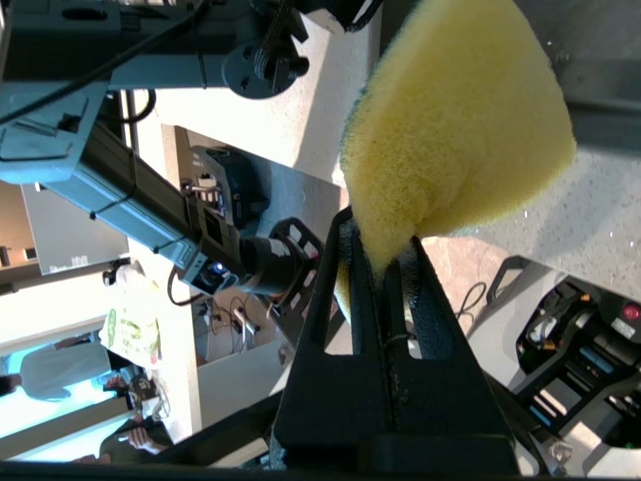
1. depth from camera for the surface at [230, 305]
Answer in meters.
Looks like 3.460 meters.
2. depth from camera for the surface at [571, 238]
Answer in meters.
Looks like 0.348 meters.
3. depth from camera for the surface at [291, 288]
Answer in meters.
Looks like 0.688 meters.
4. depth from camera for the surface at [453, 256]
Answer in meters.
Looks like 1.475 meters.
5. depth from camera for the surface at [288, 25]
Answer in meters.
Looks like 0.337 meters.
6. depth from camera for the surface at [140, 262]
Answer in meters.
Looks like 1.731 meters.
